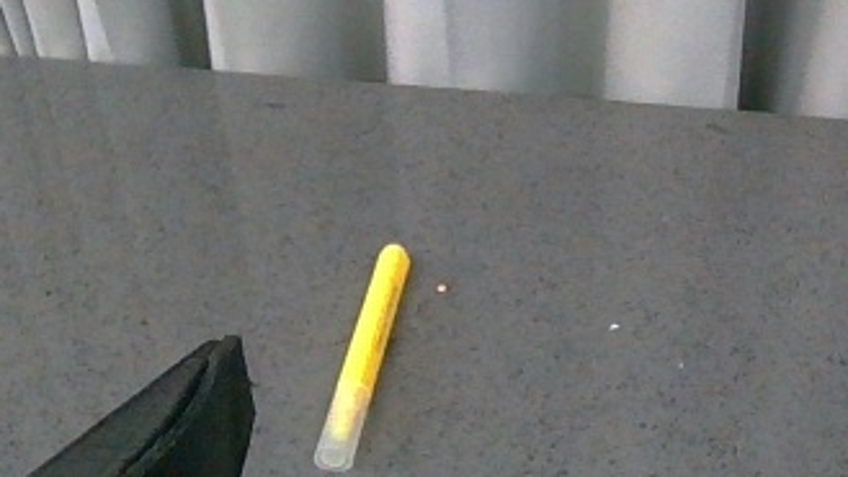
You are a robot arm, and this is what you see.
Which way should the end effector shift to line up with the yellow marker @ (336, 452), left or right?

left

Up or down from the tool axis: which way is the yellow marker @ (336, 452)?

down

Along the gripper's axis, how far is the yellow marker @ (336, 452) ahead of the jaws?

218 mm

